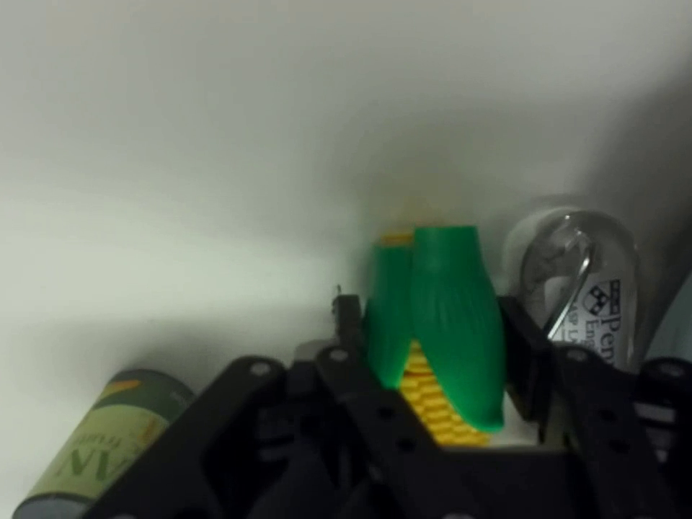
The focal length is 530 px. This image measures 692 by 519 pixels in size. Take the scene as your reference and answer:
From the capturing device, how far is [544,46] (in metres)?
0.149

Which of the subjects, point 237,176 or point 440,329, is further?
point 237,176

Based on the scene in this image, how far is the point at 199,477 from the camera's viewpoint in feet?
0.283

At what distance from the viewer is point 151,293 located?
196 millimetres

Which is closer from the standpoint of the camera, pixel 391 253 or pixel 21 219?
pixel 391 253

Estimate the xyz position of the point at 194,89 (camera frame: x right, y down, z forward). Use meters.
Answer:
(-0.046, -0.052, 0.160)

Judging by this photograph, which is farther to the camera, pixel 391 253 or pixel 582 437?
pixel 391 253

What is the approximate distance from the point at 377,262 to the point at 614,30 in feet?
0.296

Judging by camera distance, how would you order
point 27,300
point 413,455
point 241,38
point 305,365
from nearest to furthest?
point 413,455 < point 305,365 < point 241,38 < point 27,300

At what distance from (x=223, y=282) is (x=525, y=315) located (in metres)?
0.104

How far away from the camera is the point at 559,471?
9.2 cm

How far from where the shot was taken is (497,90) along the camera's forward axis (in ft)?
0.508

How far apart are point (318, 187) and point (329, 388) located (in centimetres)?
7.9

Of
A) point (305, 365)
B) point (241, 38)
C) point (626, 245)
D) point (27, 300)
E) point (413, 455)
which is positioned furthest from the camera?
point (27, 300)

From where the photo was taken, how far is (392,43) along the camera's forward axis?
0.494 feet

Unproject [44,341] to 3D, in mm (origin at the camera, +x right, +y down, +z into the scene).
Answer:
(-123, 33, 210)

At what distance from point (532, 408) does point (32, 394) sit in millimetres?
205

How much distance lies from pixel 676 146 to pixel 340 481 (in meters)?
0.135

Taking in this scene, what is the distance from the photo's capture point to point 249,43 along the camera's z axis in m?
0.153

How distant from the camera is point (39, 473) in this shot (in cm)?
24.8

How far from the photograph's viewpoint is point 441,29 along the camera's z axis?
148 mm

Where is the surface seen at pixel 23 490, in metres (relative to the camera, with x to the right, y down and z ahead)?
(-0.159, 0.114, 0.255)

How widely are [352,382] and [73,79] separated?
128mm
